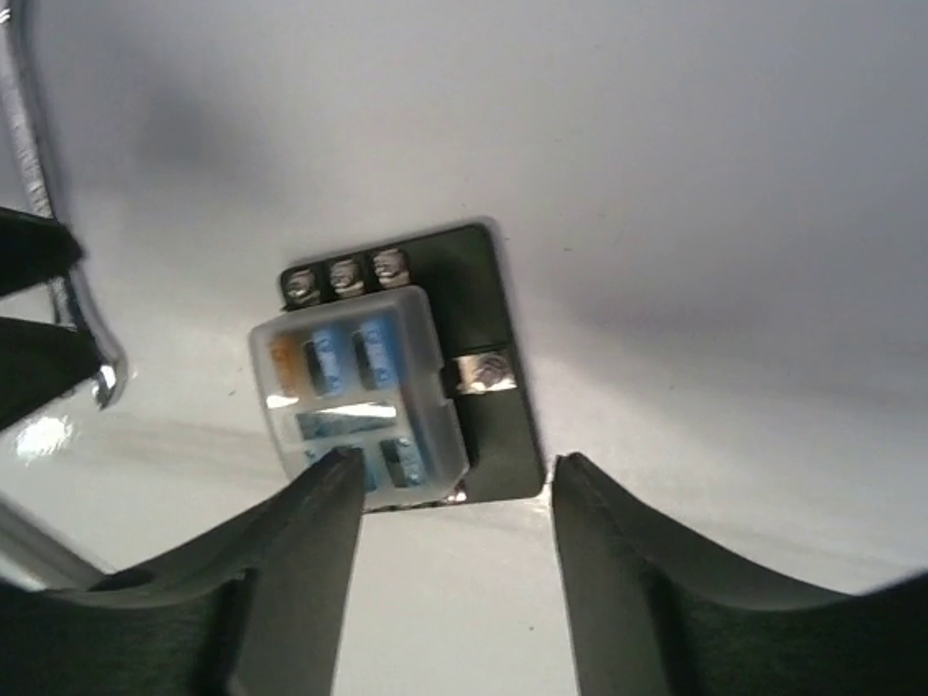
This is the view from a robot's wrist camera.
Operator: What lateral correction lines the TCP up with the silver wrench at (35, 168)?
Robot: Left by 5.6 inches
Operator: How far past the fingertips, in the pointing direction, is the silver wrench at (35, 168)?
Robot: Approx. 4.6 inches
